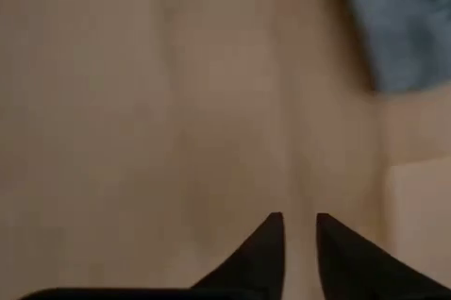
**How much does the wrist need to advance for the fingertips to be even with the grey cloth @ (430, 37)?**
0.054 m

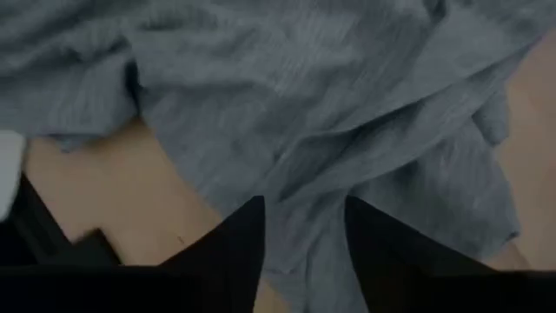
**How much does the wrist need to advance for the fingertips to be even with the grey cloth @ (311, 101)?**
0.040 m

